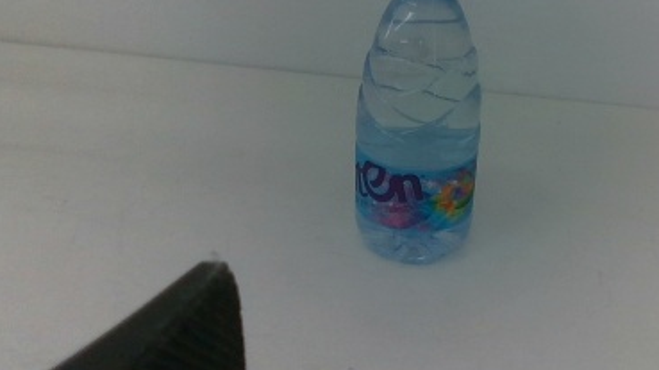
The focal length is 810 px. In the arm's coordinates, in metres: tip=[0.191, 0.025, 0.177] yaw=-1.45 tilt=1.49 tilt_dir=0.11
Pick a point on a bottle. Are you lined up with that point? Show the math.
Bottle: pixel (420, 90)
Going straight down, the gripper lands: below the picture
Offset right in the picture: about -0.012 m
Offset up in the picture: about 0.268 m
Picture right, in the arm's axes = (cos(yaw), sin(yaw)) = (cos(-1.45), sin(-1.45)) = (0.121, -0.993)
Picture up, in the arm's axes = (-sin(yaw), cos(yaw)) = (0.993, 0.121)
Move = offset right * picture right + offset up * picture up = -0.012 * (0.121, -0.993) + 0.268 * (0.993, 0.121) = (0.265, 0.044) m
Goal = tip + move = (0.191, 0.025) + (0.265, 0.044) = (0.456, 0.069) m
Distance to move = sqrt(0.265^2 + 0.044^2) = 0.269 m
Lined up (within 0.02 m)? 0.269 >= 0.02, so no
